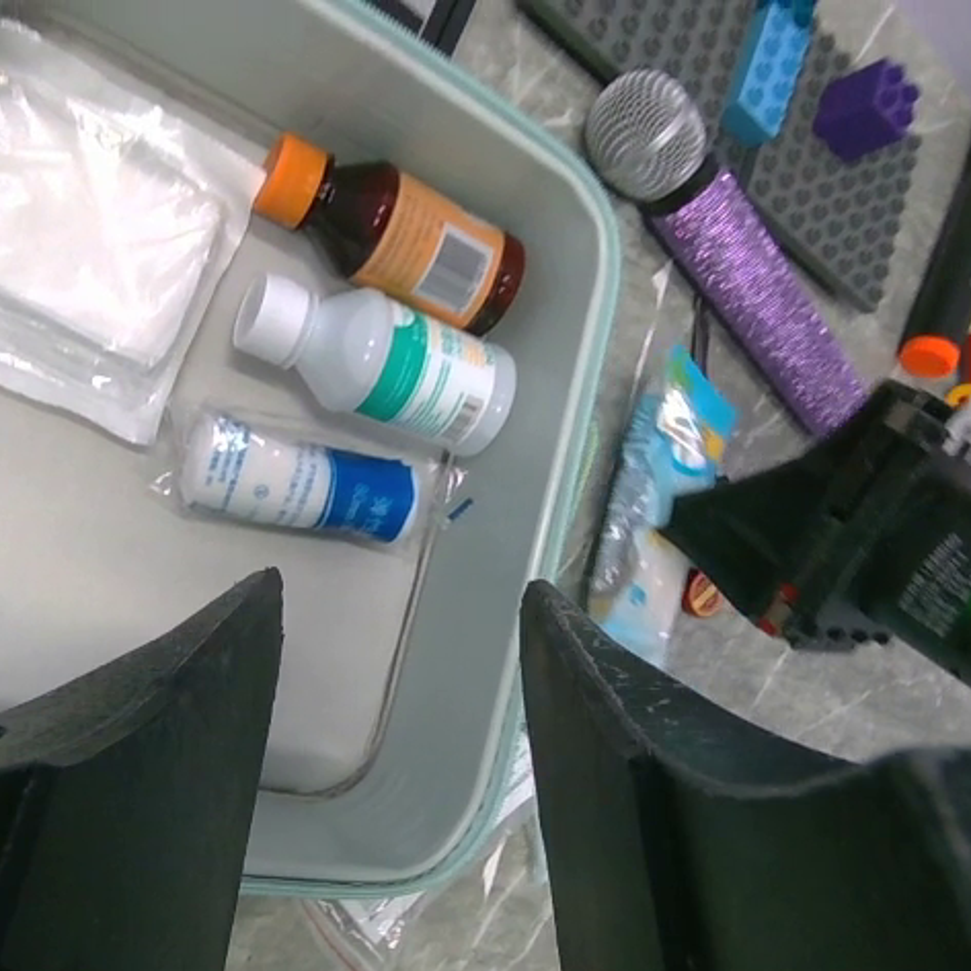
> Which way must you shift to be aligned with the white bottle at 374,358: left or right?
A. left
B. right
A.
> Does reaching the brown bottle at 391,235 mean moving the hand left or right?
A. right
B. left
B.
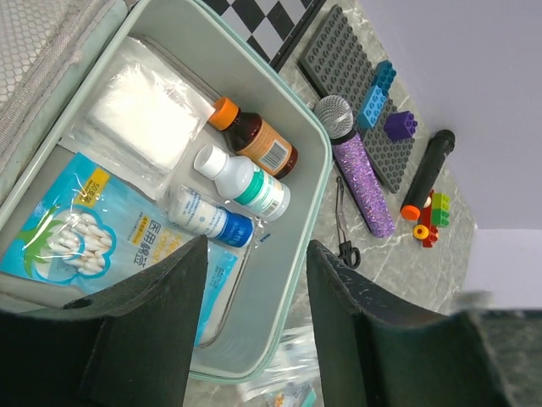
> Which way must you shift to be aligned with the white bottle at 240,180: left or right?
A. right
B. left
B.
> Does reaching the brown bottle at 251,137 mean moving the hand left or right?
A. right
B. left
B.
